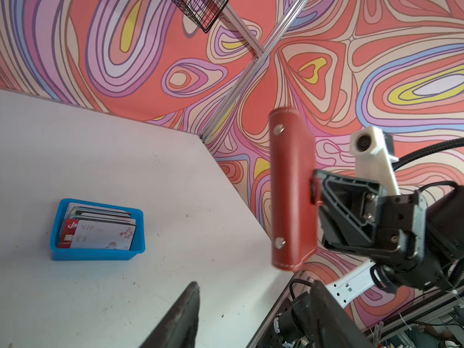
In the camera image, does the credit cards at 98,233 fail to be on the gripper's right?
yes
To close the horizontal gap between the credit cards at 98,233 and the gripper by moving only the gripper, should it be shifted right or left?
left
